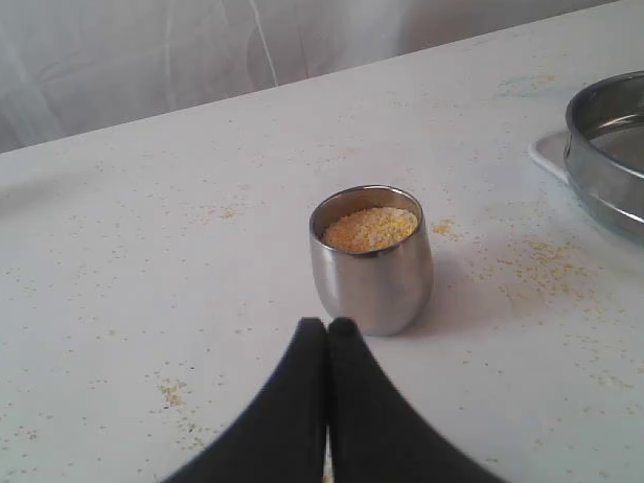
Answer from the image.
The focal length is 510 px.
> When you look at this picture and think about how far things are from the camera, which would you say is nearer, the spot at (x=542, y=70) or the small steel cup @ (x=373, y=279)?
small steel cup @ (x=373, y=279)
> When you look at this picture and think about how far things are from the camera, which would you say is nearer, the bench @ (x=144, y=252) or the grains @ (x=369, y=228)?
grains
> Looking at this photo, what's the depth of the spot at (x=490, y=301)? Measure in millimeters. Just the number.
331
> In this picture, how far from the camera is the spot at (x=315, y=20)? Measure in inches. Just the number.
28.6
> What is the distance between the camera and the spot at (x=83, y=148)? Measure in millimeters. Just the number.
636
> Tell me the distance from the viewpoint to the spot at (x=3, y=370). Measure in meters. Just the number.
0.352
